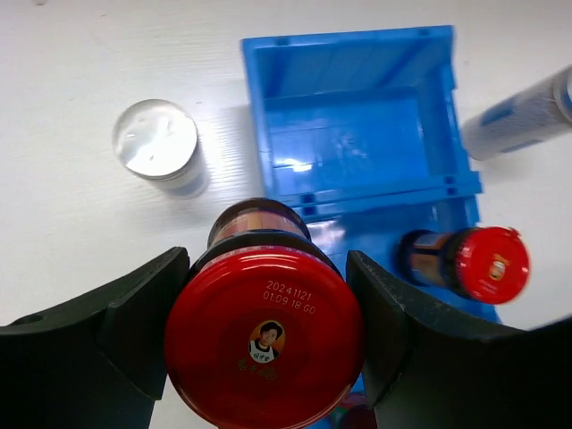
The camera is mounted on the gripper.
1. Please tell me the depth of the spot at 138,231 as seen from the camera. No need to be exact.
39 centimetres
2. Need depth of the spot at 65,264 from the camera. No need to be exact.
38 centimetres
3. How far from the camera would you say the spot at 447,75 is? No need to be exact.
39 centimetres
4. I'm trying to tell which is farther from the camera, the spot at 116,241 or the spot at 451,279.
the spot at 116,241
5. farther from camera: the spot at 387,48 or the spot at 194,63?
the spot at 194,63
